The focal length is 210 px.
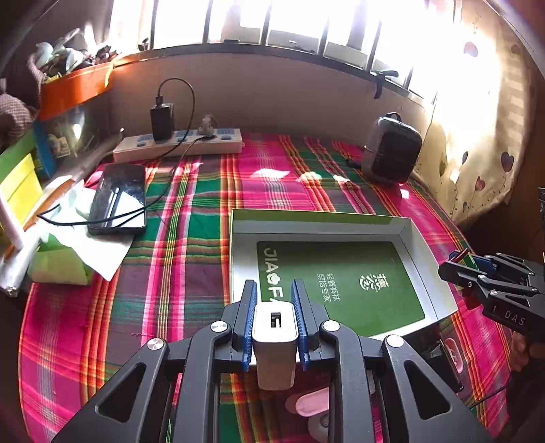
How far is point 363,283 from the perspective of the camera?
0.209 m

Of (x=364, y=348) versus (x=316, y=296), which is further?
(x=316, y=296)

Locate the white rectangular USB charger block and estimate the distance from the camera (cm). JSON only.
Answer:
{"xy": [275, 335], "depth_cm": 7.6}

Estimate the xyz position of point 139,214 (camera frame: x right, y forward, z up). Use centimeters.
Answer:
(-15.9, 21.5, 2.1)

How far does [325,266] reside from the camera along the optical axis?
0.711 ft

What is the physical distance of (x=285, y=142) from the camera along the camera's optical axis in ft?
1.446

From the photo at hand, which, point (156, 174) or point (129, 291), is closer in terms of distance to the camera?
point (129, 291)

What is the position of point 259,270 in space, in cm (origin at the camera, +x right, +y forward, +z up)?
(-1.2, 20.2, -3.8)

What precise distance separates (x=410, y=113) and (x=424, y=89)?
11.7 cm

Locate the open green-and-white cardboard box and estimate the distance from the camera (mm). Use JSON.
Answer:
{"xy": [340, 283], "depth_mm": 204}

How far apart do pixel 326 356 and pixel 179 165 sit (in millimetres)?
349

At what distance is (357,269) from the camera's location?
22.0cm

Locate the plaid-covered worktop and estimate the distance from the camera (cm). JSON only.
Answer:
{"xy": [190, 220], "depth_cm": 23.1}

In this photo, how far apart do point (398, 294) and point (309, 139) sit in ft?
1.347

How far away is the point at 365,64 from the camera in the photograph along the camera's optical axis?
38.3cm

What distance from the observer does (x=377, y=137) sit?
0.326 meters

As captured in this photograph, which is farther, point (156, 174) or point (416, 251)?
point (156, 174)

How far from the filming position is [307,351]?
68 mm

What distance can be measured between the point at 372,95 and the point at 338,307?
54.4cm

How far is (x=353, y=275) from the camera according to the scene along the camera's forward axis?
21.4cm
